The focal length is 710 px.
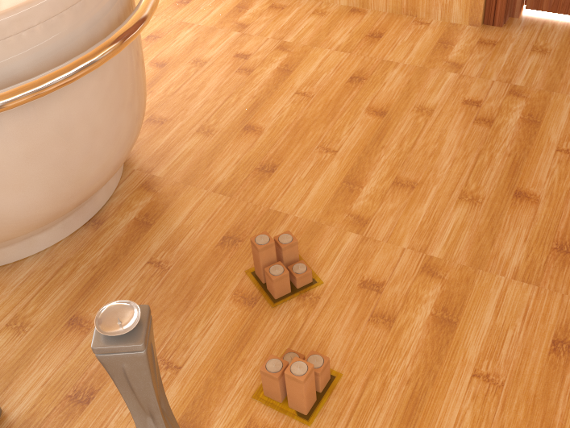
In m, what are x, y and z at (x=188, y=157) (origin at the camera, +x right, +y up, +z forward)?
(-0.29, 0.17, 2.12)

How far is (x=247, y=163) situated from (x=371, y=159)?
360mm

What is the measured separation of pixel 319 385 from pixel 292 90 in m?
1.17

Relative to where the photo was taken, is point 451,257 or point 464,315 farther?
point 451,257

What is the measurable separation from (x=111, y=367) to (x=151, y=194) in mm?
981

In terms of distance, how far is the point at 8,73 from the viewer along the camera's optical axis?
1.41m

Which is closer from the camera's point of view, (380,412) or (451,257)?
(380,412)

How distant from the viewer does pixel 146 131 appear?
224 centimetres

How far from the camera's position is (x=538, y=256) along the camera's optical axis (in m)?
1.73

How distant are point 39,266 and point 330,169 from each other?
82 centimetres

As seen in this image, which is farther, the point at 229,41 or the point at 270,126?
the point at 229,41

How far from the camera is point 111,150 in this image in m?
1.74

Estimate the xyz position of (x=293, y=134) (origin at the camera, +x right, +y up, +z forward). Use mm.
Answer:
(27, 243, 2174)

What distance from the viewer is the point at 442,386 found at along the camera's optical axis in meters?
1.48

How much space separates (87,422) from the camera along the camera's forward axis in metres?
1.48

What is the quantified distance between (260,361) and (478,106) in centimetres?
113

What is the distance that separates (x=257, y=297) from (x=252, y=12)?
1.48m

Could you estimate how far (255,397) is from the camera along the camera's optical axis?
149 cm

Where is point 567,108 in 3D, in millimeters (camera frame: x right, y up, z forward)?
(864, 323, 2167)

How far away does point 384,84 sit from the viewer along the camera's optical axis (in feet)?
7.69

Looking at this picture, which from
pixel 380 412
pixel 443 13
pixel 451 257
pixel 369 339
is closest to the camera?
pixel 380 412

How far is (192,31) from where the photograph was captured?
8.91 feet

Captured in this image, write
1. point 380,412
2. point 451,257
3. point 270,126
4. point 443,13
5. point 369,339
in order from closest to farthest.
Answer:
point 380,412 → point 369,339 → point 451,257 → point 270,126 → point 443,13
